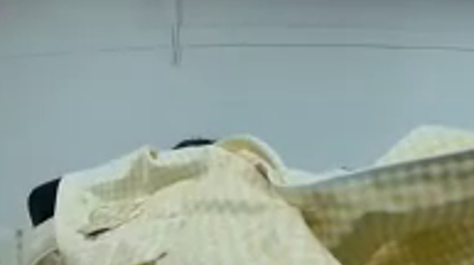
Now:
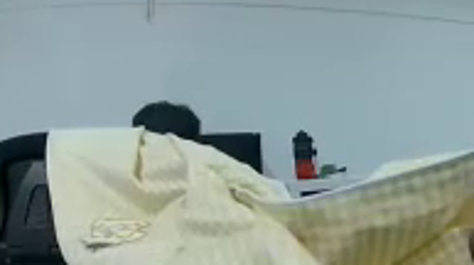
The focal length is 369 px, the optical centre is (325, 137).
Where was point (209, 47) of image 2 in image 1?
[238, 89]
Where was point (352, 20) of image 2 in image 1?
[379, 55]
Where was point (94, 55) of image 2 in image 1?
[121, 99]
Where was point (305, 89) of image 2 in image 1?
[337, 127]
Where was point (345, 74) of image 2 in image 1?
[375, 110]
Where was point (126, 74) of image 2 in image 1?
[151, 118]
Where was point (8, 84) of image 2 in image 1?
[33, 130]
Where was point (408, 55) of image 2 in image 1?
[437, 87]
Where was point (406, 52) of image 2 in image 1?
[435, 84]
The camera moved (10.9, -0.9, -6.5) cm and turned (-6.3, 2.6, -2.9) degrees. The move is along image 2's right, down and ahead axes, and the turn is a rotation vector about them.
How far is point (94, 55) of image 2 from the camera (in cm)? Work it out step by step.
Match in image 1: (121, 99)
Lens distortion: too large to triangulate
Estimated depth ≈ 208.9 cm
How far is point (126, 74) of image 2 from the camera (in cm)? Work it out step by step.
Match in image 1: (151, 118)
Lens distortion: too large to triangulate
Estimated depth ≈ 214.5 cm
